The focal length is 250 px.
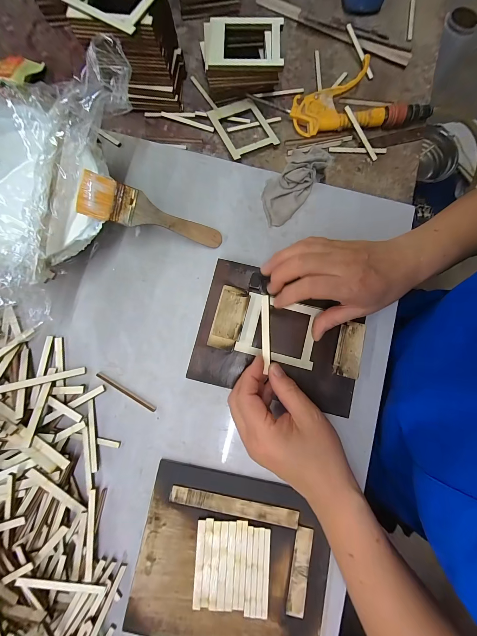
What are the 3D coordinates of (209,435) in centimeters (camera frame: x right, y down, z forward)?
(-3.2, 13.2, 29.2)

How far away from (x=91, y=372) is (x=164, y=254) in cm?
16.6

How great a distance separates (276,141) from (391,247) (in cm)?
22.0

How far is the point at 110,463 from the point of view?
0.965 feet

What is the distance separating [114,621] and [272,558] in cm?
17.3

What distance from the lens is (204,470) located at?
0.288 meters

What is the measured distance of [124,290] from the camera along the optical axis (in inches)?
12.38

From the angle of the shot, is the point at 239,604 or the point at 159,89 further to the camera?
the point at 159,89

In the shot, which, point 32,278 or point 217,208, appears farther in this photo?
point 217,208

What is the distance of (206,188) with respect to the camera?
1.059ft

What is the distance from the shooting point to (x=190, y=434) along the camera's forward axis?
294 millimetres

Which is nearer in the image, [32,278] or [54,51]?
[32,278]

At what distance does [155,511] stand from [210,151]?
0.454m

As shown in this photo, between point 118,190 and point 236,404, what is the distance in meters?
0.247

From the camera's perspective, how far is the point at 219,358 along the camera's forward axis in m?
0.292

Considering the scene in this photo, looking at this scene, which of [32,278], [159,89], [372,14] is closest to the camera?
[32,278]

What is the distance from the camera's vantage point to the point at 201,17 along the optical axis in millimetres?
366

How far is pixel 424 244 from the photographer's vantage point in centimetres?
24.4

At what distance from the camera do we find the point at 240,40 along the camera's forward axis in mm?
310

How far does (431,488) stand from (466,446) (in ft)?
0.157

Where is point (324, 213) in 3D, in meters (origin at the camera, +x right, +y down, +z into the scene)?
(0.115, -0.140, 0.315)

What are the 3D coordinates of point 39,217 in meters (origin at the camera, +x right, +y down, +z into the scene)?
(-0.188, -0.097, 0.240)

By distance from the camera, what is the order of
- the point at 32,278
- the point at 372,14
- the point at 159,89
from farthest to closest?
the point at 372,14
the point at 159,89
the point at 32,278
